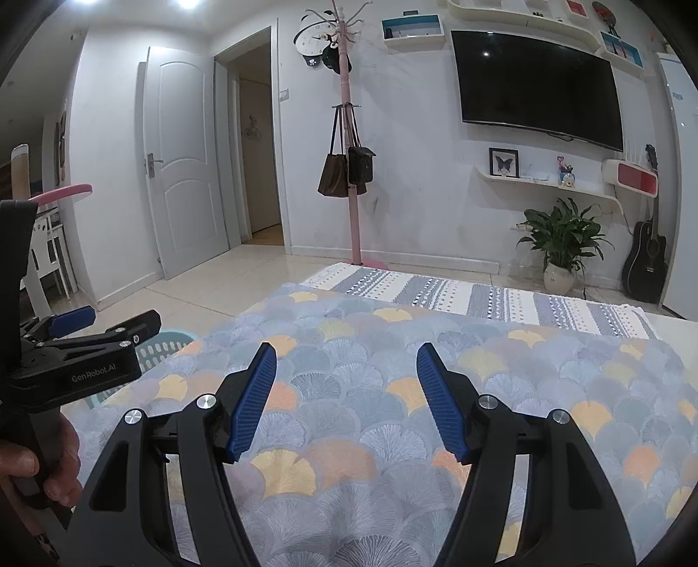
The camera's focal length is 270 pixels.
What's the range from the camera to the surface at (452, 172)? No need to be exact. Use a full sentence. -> The range from the camera to the surface at (452, 172) is 141 centimetres.
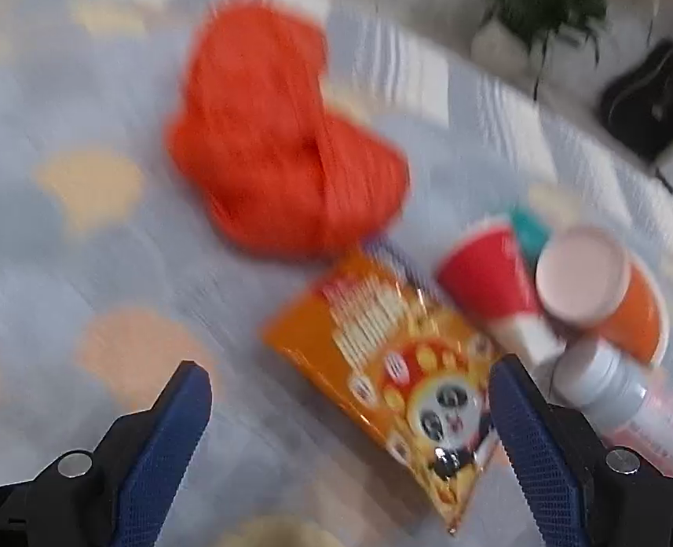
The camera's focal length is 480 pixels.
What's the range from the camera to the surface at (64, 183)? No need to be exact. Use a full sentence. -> The range from the camera to the surface at (64, 183) is 19 centimetres.
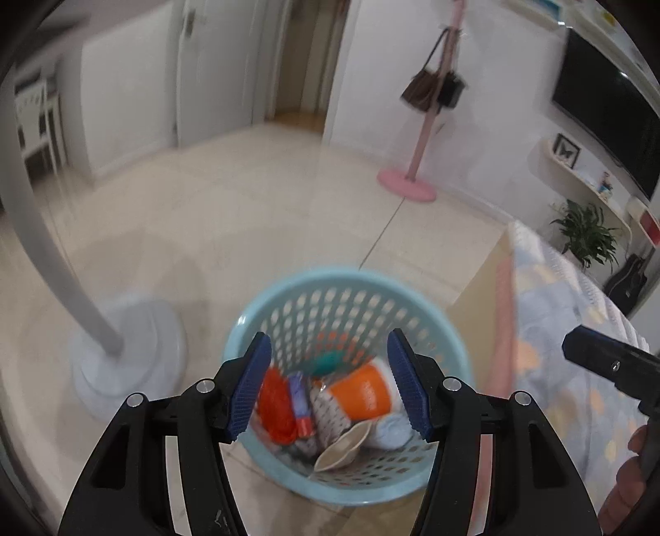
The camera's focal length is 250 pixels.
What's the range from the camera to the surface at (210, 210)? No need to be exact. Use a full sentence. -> The range from the camera to the surface at (210, 210) is 92 centimetres.
